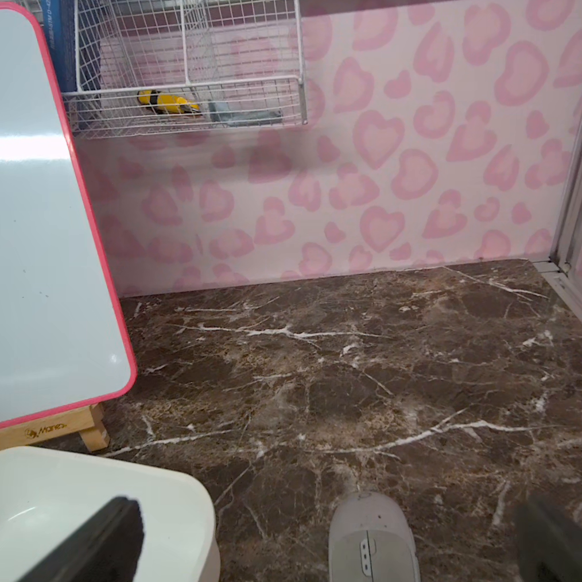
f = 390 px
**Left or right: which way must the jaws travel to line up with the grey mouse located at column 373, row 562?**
right

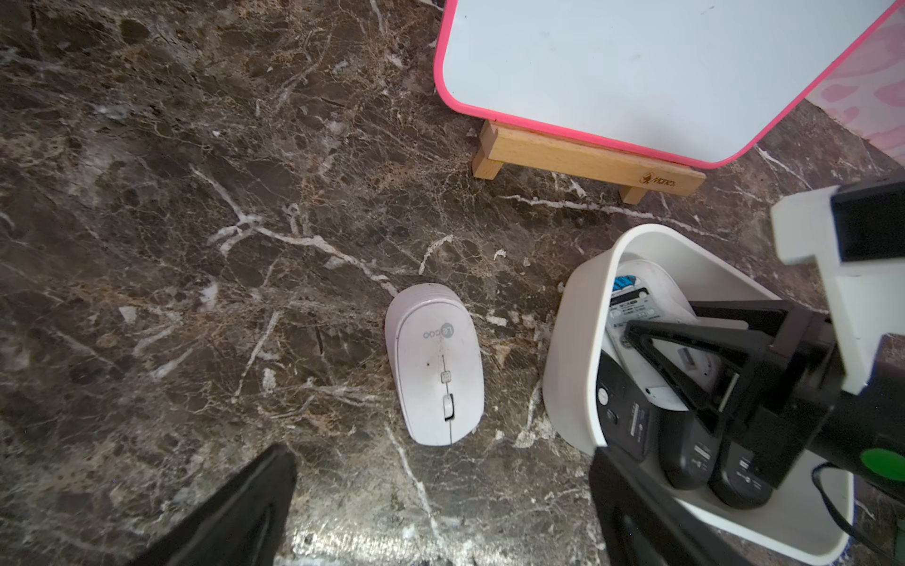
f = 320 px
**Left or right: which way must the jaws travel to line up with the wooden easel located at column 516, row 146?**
right

